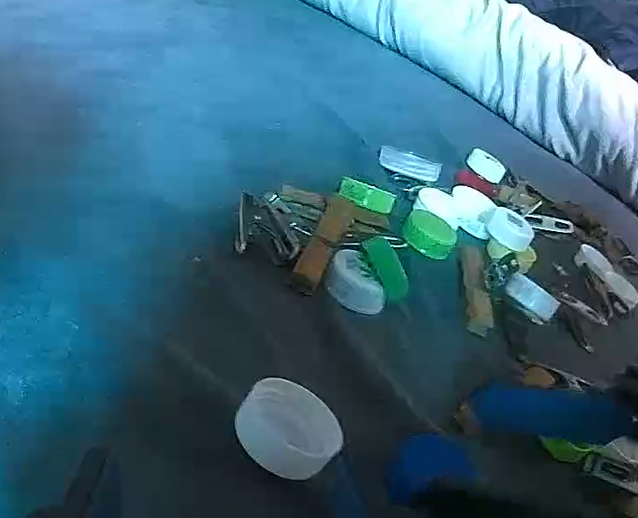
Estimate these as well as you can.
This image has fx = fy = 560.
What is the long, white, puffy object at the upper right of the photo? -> Rolled or folded bedding
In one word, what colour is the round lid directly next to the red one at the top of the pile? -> White
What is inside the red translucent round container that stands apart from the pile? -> That container is whitish, not red, and it appears empty.
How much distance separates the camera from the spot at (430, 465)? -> roughly 16.6 centimetres
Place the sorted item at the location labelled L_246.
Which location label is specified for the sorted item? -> The specified location label is L_246.
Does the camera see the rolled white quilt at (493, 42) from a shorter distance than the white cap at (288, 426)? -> nope
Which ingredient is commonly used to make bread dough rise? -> Yeast
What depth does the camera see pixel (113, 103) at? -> roughly 31.6 centimetres
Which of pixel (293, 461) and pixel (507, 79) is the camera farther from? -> pixel (507, 79)
